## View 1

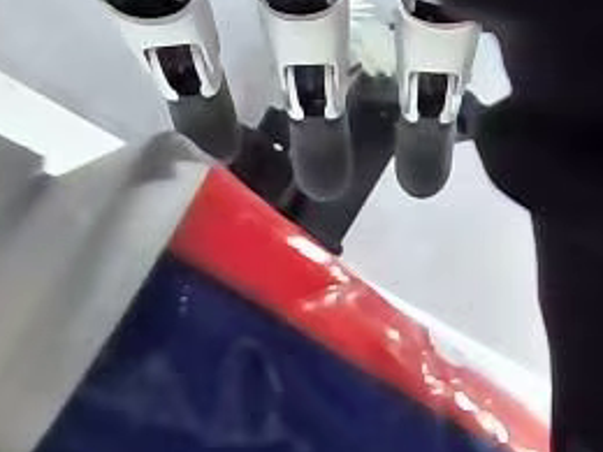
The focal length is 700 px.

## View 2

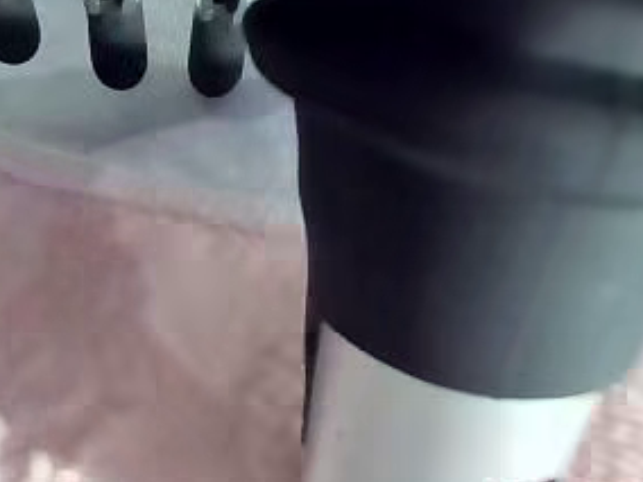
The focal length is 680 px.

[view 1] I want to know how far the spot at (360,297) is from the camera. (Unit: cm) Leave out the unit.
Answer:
8.8
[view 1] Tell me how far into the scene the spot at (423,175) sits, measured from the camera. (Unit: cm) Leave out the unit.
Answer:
19.3
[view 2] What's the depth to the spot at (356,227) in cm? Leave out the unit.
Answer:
6.5
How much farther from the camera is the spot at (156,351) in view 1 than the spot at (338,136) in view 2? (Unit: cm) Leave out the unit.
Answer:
2.2
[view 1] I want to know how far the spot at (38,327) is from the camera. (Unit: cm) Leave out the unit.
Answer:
8.5
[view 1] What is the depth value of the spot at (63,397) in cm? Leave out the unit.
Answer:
8.3
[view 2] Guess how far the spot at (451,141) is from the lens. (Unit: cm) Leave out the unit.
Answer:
5.4
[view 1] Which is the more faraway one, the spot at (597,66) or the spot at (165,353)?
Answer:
spot at (165,353)
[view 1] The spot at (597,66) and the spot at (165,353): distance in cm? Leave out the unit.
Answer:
5.6
